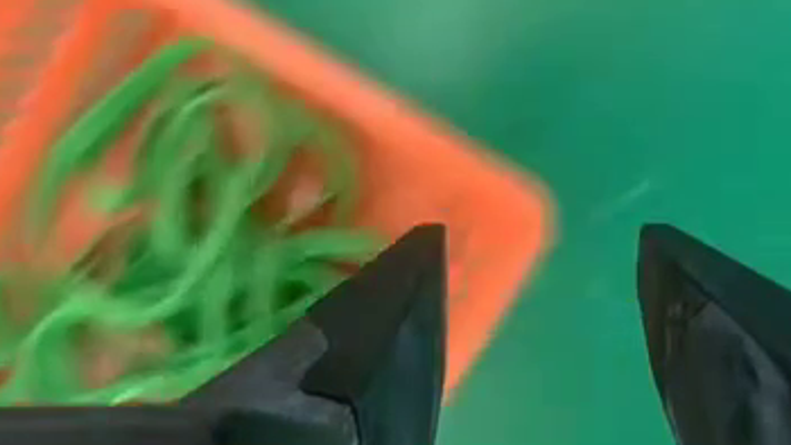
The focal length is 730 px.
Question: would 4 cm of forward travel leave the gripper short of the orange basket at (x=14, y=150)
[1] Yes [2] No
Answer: 1

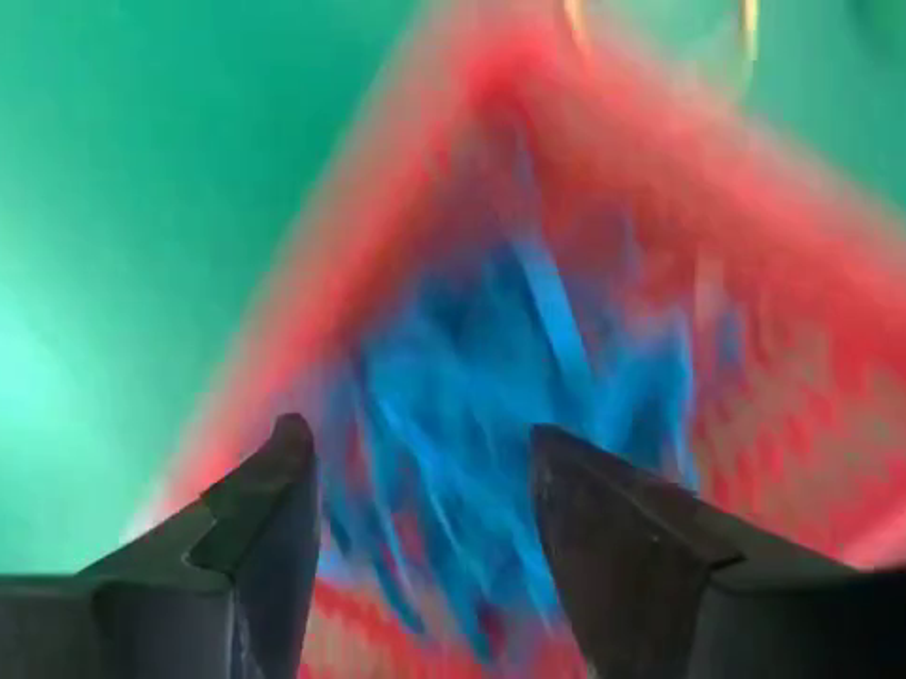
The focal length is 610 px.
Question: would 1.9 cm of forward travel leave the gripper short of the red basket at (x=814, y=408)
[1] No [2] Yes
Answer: 2

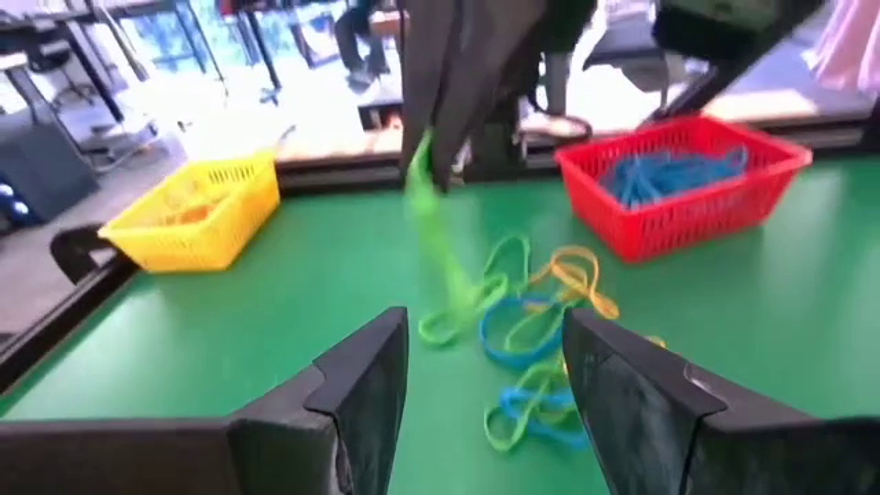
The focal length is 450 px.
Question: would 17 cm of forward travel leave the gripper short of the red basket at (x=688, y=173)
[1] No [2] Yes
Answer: 2

